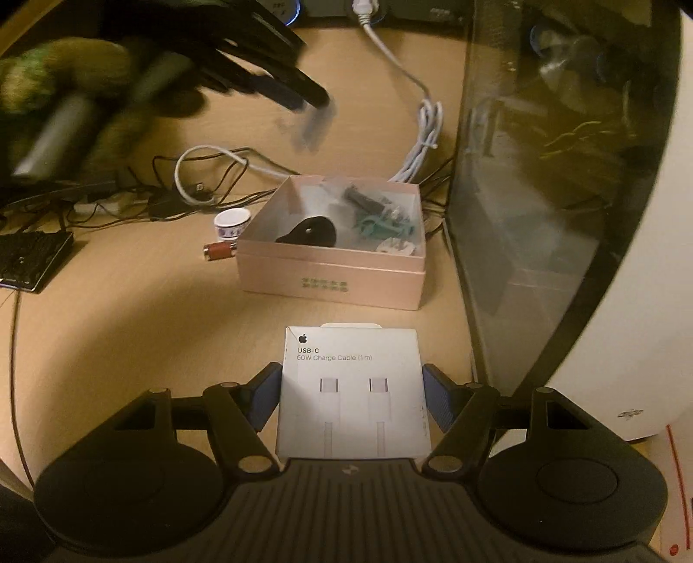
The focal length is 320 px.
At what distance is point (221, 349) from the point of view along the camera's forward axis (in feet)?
0.956

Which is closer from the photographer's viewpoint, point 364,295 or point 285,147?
point 364,295

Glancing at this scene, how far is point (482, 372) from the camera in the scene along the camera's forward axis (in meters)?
0.238

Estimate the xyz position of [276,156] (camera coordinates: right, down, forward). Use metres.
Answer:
(-0.126, -0.235, 0.510)

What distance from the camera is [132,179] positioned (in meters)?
0.548

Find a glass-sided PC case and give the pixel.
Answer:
(542, 173)

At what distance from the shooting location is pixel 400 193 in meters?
0.466

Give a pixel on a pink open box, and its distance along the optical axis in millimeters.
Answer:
[331,271], 329 millimeters

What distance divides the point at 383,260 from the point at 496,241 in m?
0.110

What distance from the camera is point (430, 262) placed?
1.365ft

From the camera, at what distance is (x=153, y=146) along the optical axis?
1.665 ft

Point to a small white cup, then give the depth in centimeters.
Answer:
(232, 223), 41.3 centimeters

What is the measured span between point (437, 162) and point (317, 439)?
0.476 meters

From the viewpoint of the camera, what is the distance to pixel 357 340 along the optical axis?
0.142 meters

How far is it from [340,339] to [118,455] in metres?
0.104

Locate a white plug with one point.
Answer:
[396, 247]

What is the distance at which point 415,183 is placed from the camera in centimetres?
49.8

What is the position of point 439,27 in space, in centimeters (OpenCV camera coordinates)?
(12.9, -38.5, 33.8)

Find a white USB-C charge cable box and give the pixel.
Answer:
(353, 394)

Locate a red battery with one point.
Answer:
(219,250)

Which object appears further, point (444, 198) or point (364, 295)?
point (444, 198)

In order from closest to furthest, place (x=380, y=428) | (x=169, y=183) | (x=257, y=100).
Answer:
(x=380, y=428), (x=257, y=100), (x=169, y=183)

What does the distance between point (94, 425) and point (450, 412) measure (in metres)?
0.300
